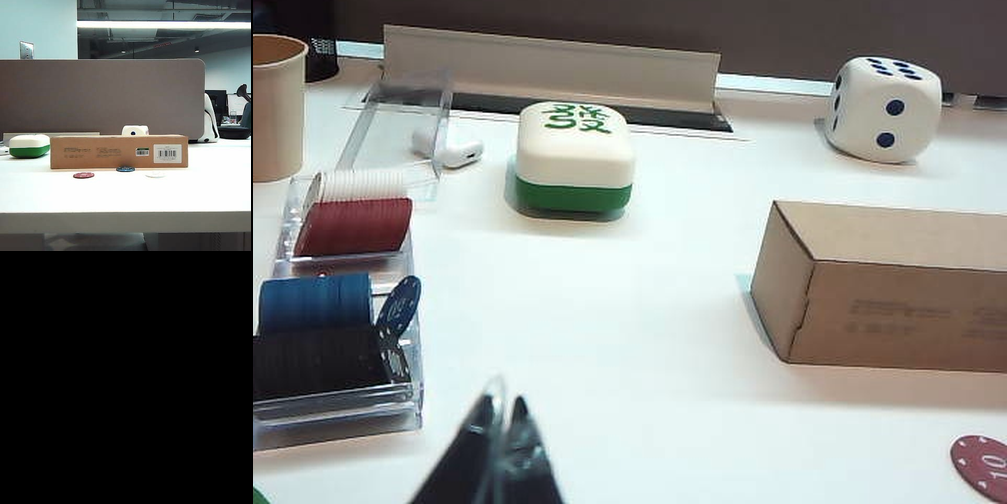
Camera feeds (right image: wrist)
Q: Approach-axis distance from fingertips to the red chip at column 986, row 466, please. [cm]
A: The red chip at column 986, row 466: 13.3 cm.
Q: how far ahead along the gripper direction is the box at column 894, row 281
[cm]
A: Around 20.3 cm forward.
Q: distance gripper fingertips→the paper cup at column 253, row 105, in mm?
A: 419 mm.
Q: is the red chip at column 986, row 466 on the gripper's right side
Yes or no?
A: Yes.
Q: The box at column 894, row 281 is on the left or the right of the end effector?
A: That's right.
